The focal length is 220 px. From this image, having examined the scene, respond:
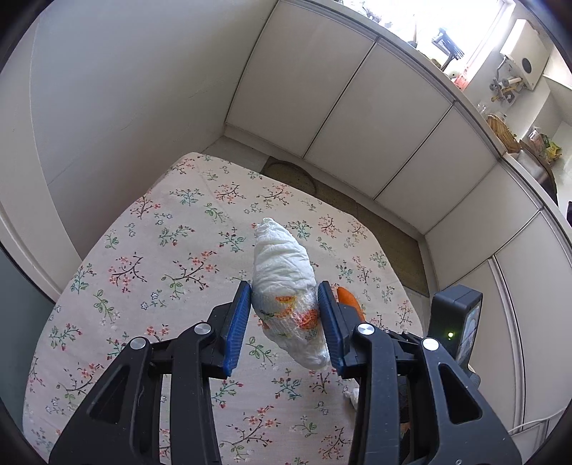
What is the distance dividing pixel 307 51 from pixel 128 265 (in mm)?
850

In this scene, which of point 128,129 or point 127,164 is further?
point 127,164

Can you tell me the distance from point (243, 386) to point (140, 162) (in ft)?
1.742

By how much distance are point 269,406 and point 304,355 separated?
0.558 feet

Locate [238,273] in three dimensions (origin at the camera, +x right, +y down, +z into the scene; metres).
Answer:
(-0.064, 0.053, 0.292)

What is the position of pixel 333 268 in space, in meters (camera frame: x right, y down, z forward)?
(0.079, 0.058, 0.365)

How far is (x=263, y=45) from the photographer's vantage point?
23.77 inches

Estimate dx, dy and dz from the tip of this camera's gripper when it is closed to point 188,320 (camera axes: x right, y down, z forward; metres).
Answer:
(-0.114, 0.066, 0.096)

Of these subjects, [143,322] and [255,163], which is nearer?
[143,322]

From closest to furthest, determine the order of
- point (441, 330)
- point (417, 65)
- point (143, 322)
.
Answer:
point (441, 330) → point (143, 322) → point (417, 65)

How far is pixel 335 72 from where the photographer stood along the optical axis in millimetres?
642

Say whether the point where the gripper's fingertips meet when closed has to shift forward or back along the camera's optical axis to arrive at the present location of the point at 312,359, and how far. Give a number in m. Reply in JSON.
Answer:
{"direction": "back", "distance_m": 0.026}

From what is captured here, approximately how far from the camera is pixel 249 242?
32.2 centimetres

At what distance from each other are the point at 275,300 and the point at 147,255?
0.735ft

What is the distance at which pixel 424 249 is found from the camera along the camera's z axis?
1.064m

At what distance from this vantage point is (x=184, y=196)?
0.328 m

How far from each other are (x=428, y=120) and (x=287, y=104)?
1.912 feet

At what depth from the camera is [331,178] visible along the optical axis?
1.000 metres

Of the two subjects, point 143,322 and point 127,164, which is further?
point 127,164

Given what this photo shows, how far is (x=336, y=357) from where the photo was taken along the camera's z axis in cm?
7.1

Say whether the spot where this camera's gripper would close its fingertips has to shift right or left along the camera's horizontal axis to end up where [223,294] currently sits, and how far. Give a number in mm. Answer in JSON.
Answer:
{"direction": "left", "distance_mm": 80}

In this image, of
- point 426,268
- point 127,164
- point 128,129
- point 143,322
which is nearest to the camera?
point 143,322

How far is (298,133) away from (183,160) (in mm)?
608

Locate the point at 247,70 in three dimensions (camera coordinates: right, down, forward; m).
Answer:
(-0.155, -0.650, 0.690)

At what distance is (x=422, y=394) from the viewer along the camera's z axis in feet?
0.154

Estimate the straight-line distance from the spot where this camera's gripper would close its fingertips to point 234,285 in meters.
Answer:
0.169

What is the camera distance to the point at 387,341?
68 mm
